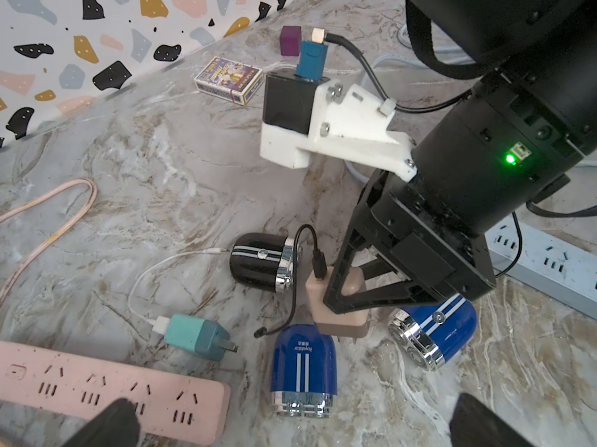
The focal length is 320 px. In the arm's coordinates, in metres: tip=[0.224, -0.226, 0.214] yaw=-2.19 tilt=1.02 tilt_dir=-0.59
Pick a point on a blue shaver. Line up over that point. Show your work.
Blue shaver: pixel (304, 368)
Going straight down, the gripper lands at: (303, 430)
Offset right in the picture ≈ 0.001 m
Offset up in the picture ≈ 0.040 m
Picture right, in the arm's axes = (cos(yaw), sin(yaw)) = (cos(-2.19), sin(-2.19)) = (-0.580, -0.814)
Picture up, in the arm's axes = (-sin(yaw), cos(yaw)) = (0.814, -0.580)
Move = offset right × picture right + offset up × picture up = 0.001 × (-0.580, -0.814) + 0.040 × (0.814, -0.580) = (0.032, -0.024) m
Target = tip + move = (0.224, -0.226) + (0.032, -0.024) = (0.256, -0.250) m
Length of the move = √(0.032² + (-0.024)²) = 0.040 m
Lined up already (within 0.02 m)? 0.040 ≥ 0.02, so no
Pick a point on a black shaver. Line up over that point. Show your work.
Black shaver: pixel (262, 261)
Going straight down, the gripper lands at: (303, 430)
Offset right in the picture ≈ -0.037 m
Offset up in the picture ≈ 0.133 m
Picture right, in the arm's axes = (cos(yaw), sin(yaw)) = (cos(-2.19), sin(-2.19)) = (-0.580, -0.814)
Picture up, in the arm's axes = (-sin(yaw), cos(yaw)) = (0.814, -0.580)
Move = offset right × picture right + offset up × picture up = -0.037 × (-0.580, -0.814) + 0.133 × (0.814, -0.580) = (0.130, -0.047) m
Target = tip + move = (0.224, -0.226) + (0.130, -0.047) = (0.354, -0.273) m
Length of the move = √(0.130² + (-0.047)²) = 0.138 m
Lined up already (within 0.02 m)? 0.138 ≥ 0.02, so no
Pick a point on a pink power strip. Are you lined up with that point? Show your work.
Pink power strip: pixel (101, 391)
Going straight down, the gripper lands at: (303, 430)
Offset right in the picture ≈ -0.170 m
Offset up in the picture ≈ 0.026 m
Picture right, in the arm's axes = (cos(yaw), sin(yaw)) = (cos(-2.19), sin(-2.19)) = (-0.580, -0.814)
Picture up, in the arm's axes = (-sin(yaw), cos(yaw)) = (0.814, -0.580)
Move = offset right × picture right + offset up × picture up = -0.170 × (-0.580, -0.814) + 0.026 × (0.814, -0.580) = (0.120, 0.123) m
Target = tip + move = (0.224, -0.226) + (0.120, 0.123) = (0.344, -0.103) m
Length of the move = √(0.120² + 0.123²) = 0.172 m
Lined up (within 0.02 m)? 0.172 ≥ 0.02, so no
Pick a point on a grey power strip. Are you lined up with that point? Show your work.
Grey power strip: pixel (571, 275)
Going straight down, the gripper lands at: (303, 430)
Offset right in the picture ≈ 0.246 m
Offset up in the picture ≈ 0.111 m
Picture right, in the arm's axes = (cos(yaw), sin(yaw)) = (cos(-2.19), sin(-2.19)) = (-0.580, -0.814)
Picture up, in the arm's axes = (-sin(yaw), cos(yaw)) = (0.814, -0.580)
Move = offset right × picture right + offset up × picture up = 0.246 × (-0.580, -0.814) + 0.111 × (0.814, -0.580) = (-0.052, -0.265) m
Target = tip + move = (0.224, -0.226) + (-0.052, -0.265) = (0.172, -0.491) m
Length of the move = √((-0.052)² + (-0.265)²) = 0.270 m
Lined up (within 0.02 m)? 0.270 ≥ 0.02, so no
